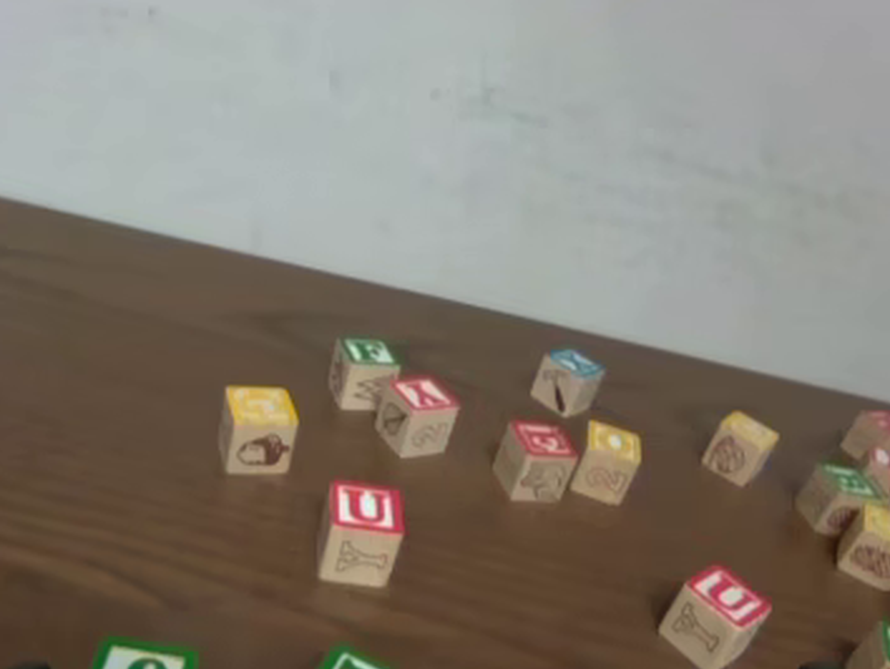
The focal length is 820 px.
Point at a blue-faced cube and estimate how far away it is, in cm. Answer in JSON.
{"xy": [569, 378], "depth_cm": 50.4}
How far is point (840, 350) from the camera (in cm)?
65.5
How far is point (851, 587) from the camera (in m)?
0.437
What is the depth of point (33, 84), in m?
0.542
